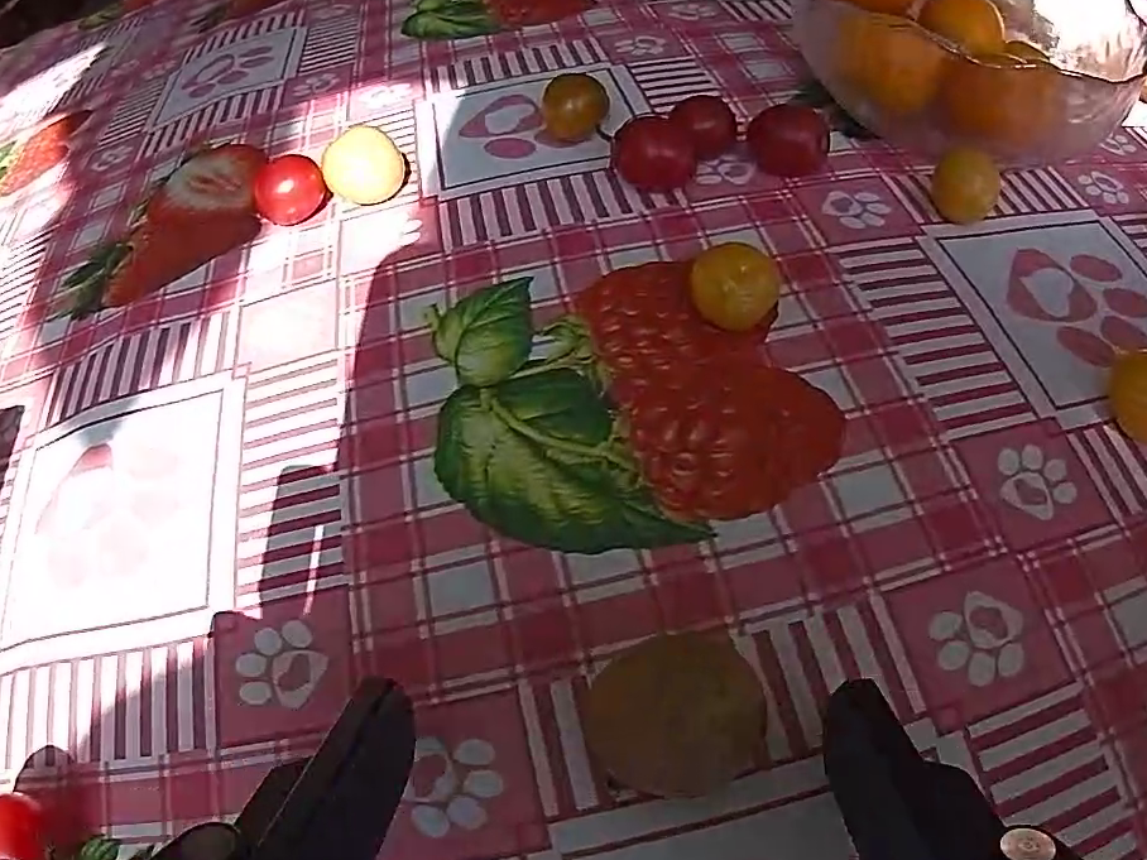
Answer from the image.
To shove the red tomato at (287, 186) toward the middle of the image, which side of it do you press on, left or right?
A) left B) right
A) left
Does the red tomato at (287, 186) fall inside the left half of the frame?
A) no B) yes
B) yes
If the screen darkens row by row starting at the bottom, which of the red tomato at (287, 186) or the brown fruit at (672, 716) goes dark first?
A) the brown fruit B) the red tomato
A) the brown fruit
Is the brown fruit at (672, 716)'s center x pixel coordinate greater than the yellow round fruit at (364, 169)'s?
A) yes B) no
A) yes
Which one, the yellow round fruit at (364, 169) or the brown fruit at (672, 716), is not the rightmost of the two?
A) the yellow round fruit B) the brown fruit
A) the yellow round fruit
